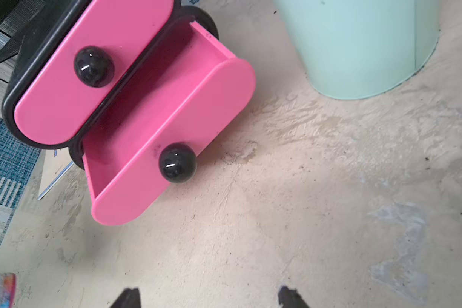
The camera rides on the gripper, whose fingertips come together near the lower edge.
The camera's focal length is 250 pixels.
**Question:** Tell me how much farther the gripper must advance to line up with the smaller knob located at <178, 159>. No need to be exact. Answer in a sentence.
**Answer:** For the fingertips to be even with the smaller knob located at <178, 159>, the arm must advance 11cm.

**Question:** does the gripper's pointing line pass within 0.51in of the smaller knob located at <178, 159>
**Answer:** Nope

